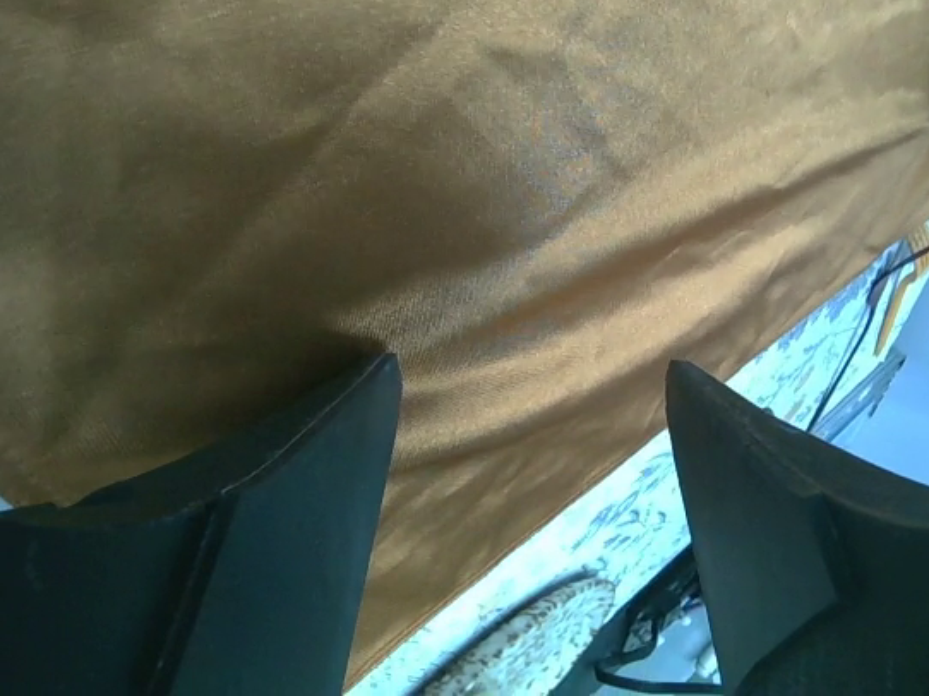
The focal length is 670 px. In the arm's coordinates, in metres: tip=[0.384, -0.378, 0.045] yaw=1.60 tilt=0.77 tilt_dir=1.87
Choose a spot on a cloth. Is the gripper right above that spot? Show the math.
Cloth: at (542, 138)
Going straight down, the gripper lands at: (463, 320)
Gap right in the image ≈ 0.024 m
Gap up in the image ≈ 0.040 m
Image right, in the arm's axes = (cos(yaw), sin(yaw)) = (cos(1.60), sin(1.60)) = (-0.029, 1.000)
Image up, in the arm's axes = (-sin(yaw), cos(yaw)) = (-1.000, -0.029)
Move = gap right · image right + gap up · image up = 0.024 · (-0.029, 1.000) + 0.040 · (-1.000, -0.029) = (-0.041, 0.023) m
Target = tip + move = (0.384, -0.378) + (-0.041, 0.023) = (0.343, -0.355) m
Distance to move = √((-0.041)² + 0.023²) = 0.047 m
Lined up (within 0.02 m)? 0.047 ≥ 0.02, so no
